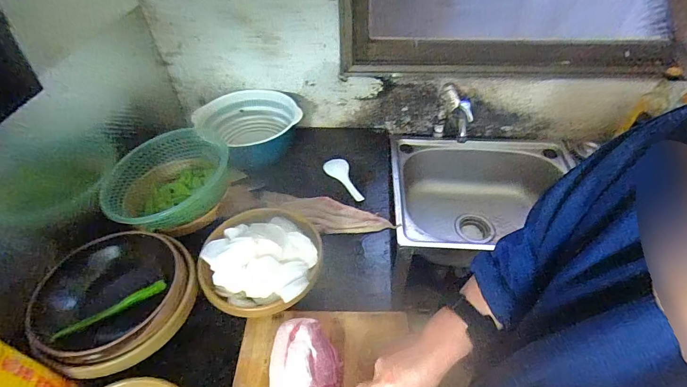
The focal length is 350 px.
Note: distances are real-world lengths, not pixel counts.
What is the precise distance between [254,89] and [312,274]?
624 mm

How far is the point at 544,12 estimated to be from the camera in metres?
1.411

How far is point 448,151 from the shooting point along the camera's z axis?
1.067m

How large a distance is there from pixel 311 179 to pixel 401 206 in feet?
0.802

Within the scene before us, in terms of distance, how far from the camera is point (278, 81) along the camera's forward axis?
1004mm

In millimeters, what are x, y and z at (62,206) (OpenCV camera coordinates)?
(-567, 25, 705)

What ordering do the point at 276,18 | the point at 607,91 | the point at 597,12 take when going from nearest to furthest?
1. the point at 276,18
2. the point at 607,91
3. the point at 597,12

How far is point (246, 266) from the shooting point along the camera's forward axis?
2.047 feet

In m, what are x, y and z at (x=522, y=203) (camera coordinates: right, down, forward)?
(0.555, 0.030, 1.087)

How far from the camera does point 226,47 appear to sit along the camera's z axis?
926mm

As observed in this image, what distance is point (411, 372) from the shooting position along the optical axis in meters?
0.412

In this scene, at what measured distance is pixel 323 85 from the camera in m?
1.011

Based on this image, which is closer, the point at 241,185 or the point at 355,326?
the point at 355,326

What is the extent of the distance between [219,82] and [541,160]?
0.988 metres

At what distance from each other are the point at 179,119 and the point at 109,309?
2.224 feet

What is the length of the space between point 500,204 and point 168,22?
1063 millimetres

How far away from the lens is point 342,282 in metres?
0.724

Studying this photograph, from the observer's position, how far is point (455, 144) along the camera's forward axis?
3.487 ft

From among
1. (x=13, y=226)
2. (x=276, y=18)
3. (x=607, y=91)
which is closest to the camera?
(x=13, y=226)

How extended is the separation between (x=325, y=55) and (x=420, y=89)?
28.9cm

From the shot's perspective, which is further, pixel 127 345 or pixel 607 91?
pixel 607 91

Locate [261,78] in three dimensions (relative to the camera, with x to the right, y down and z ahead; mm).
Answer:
(-232, -326, 992)

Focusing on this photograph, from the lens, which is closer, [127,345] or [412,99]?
[127,345]
